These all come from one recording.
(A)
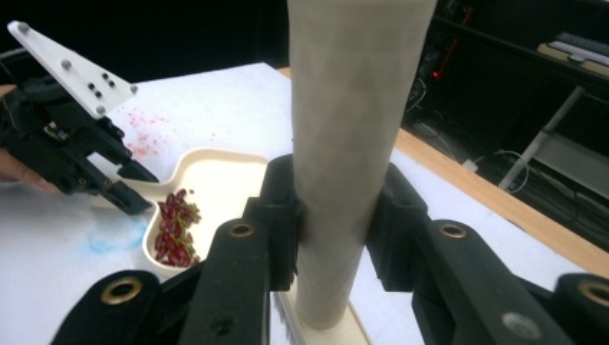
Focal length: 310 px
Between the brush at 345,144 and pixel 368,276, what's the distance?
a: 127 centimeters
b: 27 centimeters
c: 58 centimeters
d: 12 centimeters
b
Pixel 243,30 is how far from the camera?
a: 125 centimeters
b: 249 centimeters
a
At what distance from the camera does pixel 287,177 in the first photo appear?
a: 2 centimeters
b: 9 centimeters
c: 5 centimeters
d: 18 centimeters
b
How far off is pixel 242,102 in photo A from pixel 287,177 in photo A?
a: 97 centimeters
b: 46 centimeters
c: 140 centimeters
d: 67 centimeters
b
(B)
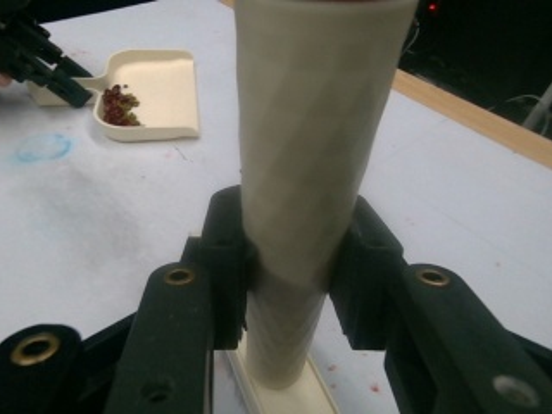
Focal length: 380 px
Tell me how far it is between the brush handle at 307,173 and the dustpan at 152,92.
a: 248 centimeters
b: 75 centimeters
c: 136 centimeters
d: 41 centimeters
d
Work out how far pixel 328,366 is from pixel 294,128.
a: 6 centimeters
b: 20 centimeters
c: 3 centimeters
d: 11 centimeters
b
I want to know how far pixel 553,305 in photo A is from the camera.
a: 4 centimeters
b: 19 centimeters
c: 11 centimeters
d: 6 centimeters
d
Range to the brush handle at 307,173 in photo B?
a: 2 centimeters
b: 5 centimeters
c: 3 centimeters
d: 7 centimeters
d
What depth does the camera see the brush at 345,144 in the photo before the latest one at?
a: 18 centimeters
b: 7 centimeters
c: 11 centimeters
b
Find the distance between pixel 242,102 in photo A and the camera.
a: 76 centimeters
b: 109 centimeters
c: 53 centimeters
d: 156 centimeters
c
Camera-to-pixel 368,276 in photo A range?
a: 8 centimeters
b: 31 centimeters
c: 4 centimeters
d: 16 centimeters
b
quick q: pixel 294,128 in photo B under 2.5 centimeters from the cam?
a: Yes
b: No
b
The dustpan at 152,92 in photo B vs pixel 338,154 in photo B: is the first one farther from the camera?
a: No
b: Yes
b
